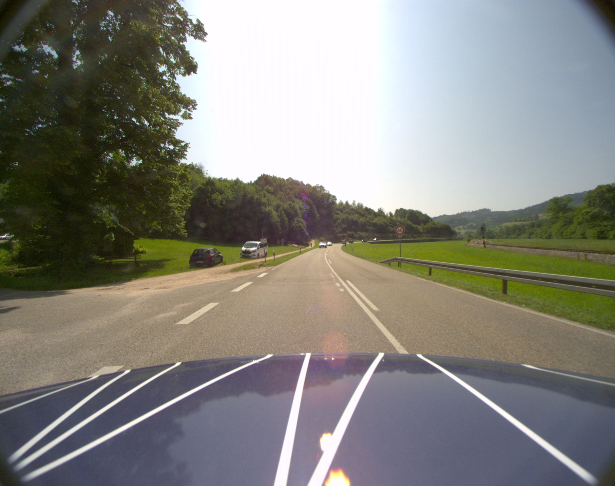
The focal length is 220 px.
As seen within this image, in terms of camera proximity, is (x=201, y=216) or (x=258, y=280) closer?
(x=258, y=280)

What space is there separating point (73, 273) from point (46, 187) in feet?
16.4

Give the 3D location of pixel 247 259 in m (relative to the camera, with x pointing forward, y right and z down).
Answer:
(23.67, -6.69, 1.49)

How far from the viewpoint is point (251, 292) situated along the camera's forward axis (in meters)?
7.78

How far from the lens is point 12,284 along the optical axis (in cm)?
908

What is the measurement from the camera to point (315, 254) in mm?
30760

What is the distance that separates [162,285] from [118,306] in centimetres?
361

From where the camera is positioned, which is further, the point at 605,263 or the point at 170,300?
the point at 605,263

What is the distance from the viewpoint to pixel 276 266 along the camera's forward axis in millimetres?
16610

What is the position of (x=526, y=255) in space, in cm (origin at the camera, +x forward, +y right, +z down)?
(2551, 2568, 115)

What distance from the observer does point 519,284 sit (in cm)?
570

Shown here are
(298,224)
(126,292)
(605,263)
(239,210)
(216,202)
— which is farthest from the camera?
(298,224)

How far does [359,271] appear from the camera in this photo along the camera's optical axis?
12774 mm

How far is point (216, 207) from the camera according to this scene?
50.5 meters

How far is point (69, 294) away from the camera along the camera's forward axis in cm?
829

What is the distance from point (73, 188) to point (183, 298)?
1224 cm

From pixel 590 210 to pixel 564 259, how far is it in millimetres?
79152

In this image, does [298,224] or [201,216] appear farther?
[298,224]

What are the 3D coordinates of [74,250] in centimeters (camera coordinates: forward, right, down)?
(1392, -1508, 29)

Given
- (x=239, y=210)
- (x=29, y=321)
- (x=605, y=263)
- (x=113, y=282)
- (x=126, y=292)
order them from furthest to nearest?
(x=239, y=210) > (x=605, y=263) > (x=113, y=282) > (x=126, y=292) > (x=29, y=321)

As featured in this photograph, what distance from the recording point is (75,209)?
45.2ft

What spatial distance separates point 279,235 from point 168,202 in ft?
157

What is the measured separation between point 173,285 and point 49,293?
4165mm
